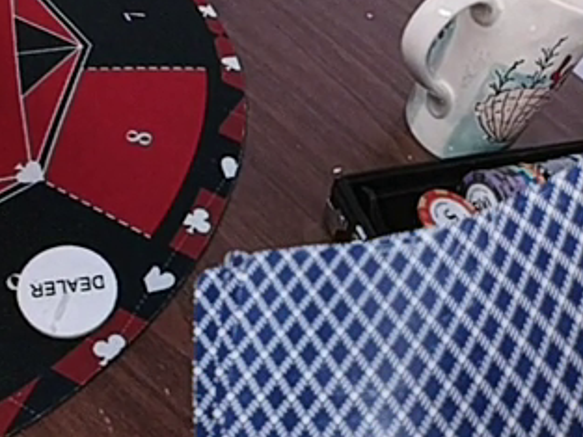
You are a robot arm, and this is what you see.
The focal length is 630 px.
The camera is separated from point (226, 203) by 33 centimeters.
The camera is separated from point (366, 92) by 42 centimeters.
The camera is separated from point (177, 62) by 39 centimeters.
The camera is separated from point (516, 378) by 7 centimeters.
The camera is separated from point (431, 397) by 7 centimeters.
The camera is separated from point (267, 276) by 9 centimeters.
